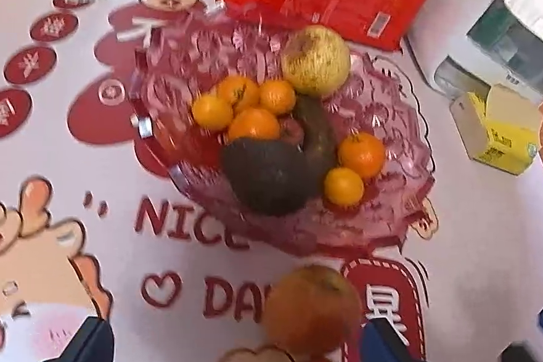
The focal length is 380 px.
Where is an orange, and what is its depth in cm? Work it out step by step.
Pixel: (359, 152)
Edges: (342, 140), (383, 166)
Size in pixels = sqrt((383 - 342)**2 + (166 - 140)**2) = 49 px
Actual size ~ 4.3 cm
Depth = focal length * actual size / size in pixels = 380 * 4.3 / 49 = 33.3 cm
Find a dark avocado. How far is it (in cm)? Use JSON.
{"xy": [273, 177], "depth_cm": 25.1}
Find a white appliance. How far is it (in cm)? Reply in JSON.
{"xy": [503, 15], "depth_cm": 35.9}
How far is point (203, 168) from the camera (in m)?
0.294
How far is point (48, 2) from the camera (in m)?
0.370
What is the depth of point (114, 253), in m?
0.274
